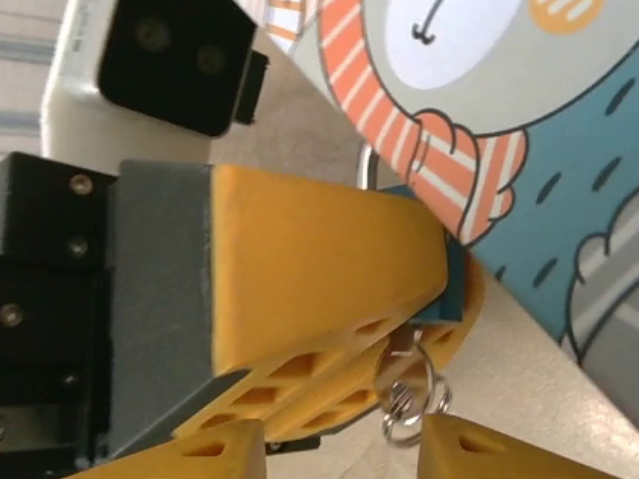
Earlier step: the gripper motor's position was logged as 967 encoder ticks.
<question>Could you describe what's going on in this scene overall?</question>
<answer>A robot gripper with ribbed orange-yellow fingers is holding a small teal item with a metal loop at one end and small silver rings hanging from the other. Beside it is a surface printed with cartoon animals, one wearing a striped scarf. A pale, plain surface lies beneath.</answer>
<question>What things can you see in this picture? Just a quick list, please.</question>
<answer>Robot gripper, padlock-like item, metal rings, cartoon-printed surface</answer>
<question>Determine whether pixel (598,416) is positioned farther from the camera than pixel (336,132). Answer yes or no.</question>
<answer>no</answer>
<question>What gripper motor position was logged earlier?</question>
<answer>967 encoder ticks</answer>
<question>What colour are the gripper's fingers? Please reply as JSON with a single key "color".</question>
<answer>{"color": "orange-yellow"}</answer>
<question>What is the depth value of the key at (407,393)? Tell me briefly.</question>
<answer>11.0 cm or so.</answer>
